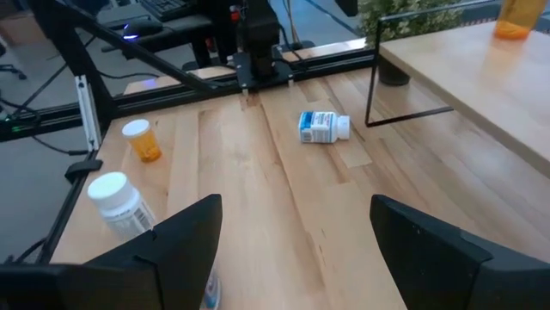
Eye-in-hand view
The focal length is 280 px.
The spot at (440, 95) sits 0.302 m from the camera.
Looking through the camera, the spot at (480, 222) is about 0.335 m away.
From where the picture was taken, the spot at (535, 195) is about 0.355 m away.
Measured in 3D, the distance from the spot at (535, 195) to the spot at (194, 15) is 1.014 m.
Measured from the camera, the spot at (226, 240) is 0.357 m away.
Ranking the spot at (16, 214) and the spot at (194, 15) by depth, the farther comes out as the spot at (194, 15).
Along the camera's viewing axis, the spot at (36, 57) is 3.297 m out.
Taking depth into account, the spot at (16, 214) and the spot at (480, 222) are 0.693 m apart.
